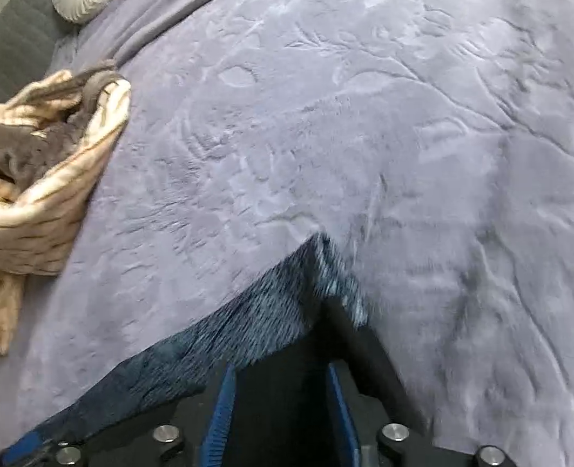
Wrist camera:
Measure how far pixel (184,177) and pixel (74,423) are from each other.
A: 21.6 centimetres
B: 5.1 centimetres
C: 10.5 centimetres
A
Which one's further back, pixel (424,382) or pixel (310,54)?
A: pixel (424,382)
B: pixel (310,54)
B
camera to pixel (350,427) distance pls
A: 7.4 centimetres
B: 15.0 centimetres
A
Estimate how far from the lens pixel (318,139) is.
A: 25.5 centimetres
B: 36.0 centimetres
C: 18.1 centimetres
C
Work out how far pixel (262,135) is from the camera's viewpoint.
A: 14.1 centimetres
B: 19.9 centimetres
B
distance camera pixel (184,177)
A: 21.7 centimetres
B: 35.8 centimetres
A
How far from the camera would you say pixel (74,423) is?
A: 19.7 centimetres
B: 38.0 centimetres
A
